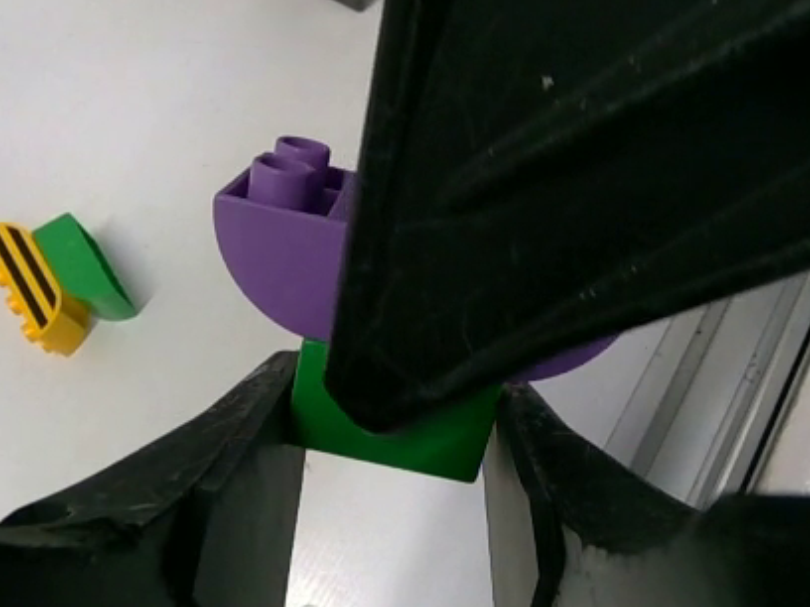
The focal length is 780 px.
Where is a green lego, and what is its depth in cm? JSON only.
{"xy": [78, 264], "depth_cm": 34.4}
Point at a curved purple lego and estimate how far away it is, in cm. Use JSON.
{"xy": [280, 215], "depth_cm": 12.1}
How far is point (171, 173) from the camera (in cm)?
39.6
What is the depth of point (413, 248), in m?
0.093
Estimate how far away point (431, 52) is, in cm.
8.3
